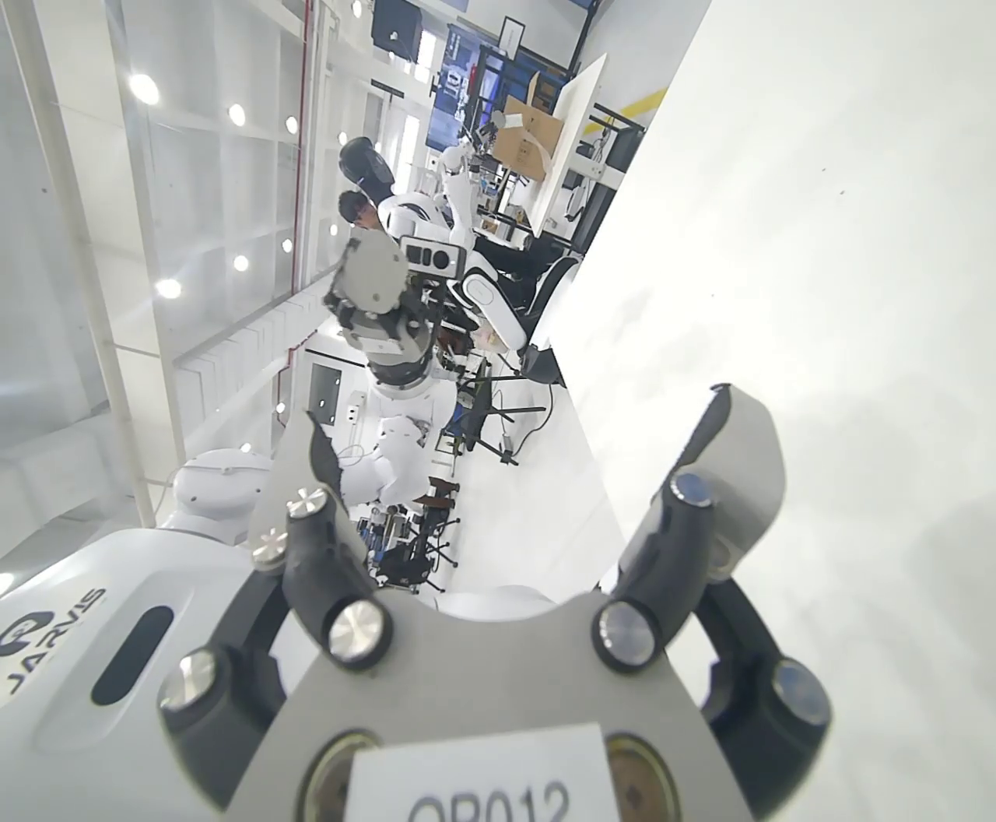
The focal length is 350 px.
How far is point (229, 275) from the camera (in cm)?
409.3
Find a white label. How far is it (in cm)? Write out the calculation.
Location: (551, 774)
Endpoints: (352, 772), (609, 772)
Apparent span = 609 − 352 = 257 px
Physical span ≈ 3.2 cm
Distance from the camera = focal length × physical span / apparent span = 350 × 3.2 / 257 = 4.4 cm
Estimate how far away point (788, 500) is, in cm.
18.6
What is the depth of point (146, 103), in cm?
284.4
